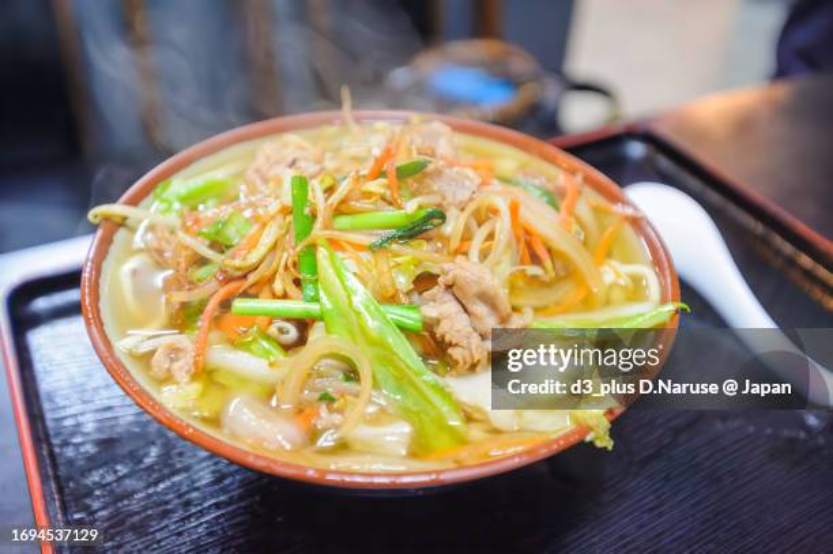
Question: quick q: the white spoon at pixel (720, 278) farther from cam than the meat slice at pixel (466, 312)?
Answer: yes

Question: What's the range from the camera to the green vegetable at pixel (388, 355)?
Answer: It's roughly 36.3 centimeters from the lens.

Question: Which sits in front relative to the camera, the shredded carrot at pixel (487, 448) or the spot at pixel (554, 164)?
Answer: The shredded carrot at pixel (487, 448).

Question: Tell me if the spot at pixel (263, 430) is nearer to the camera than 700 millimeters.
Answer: yes

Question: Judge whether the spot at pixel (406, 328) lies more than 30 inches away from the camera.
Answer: no

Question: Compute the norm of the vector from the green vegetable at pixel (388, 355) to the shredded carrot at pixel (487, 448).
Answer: 4.3 centimeters or so.

